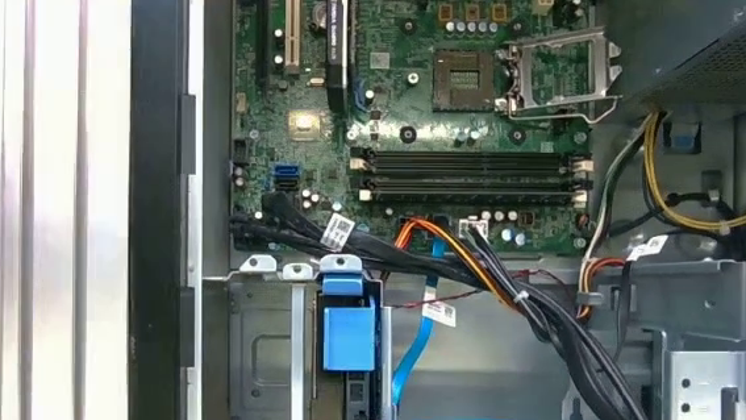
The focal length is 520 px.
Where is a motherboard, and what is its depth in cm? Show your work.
Location: (376, 74)
Edges: (234, 102), (562, 109)
Apparent span = sqrt((562 - 234)^2 + (109 - 102)^2) = 328 px
Actual span: about 22.3 cm
Distance = focal length * actual span / apparent span = 520 * 22.3 / 328 = 35.4 cm
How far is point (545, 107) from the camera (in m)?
0.35
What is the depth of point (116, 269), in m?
0.38
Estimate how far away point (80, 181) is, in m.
0.38
